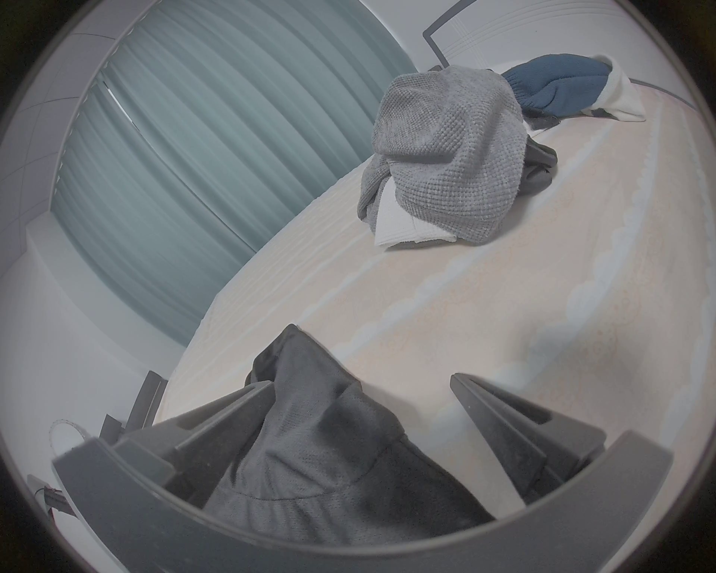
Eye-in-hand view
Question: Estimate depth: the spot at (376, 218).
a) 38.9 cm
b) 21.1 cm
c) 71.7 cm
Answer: b)

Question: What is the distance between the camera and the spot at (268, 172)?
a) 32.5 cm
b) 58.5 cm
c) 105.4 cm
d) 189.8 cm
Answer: c)

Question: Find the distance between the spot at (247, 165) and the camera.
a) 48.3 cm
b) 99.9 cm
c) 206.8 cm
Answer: b)

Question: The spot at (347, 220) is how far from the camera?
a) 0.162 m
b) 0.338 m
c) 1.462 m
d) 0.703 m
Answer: b)

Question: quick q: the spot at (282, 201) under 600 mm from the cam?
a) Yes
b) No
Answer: b)

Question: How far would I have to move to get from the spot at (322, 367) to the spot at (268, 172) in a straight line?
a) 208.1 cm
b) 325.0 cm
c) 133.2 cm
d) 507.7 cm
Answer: c)

